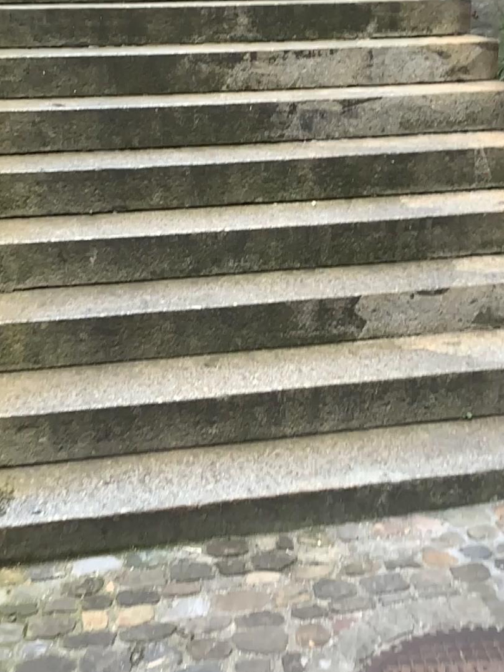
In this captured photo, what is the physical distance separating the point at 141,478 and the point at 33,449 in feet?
1.05

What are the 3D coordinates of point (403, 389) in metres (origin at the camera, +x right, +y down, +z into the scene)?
(0.48, 0.17, 3.13)

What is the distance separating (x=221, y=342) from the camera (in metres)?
3.20

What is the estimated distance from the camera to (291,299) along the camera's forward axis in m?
3.32

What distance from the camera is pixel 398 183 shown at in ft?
12.3

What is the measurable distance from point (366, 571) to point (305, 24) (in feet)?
9.19

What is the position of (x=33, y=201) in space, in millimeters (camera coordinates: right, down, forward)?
(-773, -476, 3524)

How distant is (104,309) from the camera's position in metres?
3.25

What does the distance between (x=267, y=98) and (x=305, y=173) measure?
46cm

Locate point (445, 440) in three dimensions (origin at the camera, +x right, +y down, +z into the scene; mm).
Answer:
(579, 312, 2980)

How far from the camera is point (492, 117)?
4123mm

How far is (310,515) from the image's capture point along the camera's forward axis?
2774 mm

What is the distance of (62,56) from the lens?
4105mm

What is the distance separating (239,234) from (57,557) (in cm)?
139

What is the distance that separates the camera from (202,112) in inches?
154

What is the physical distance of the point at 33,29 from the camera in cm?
421
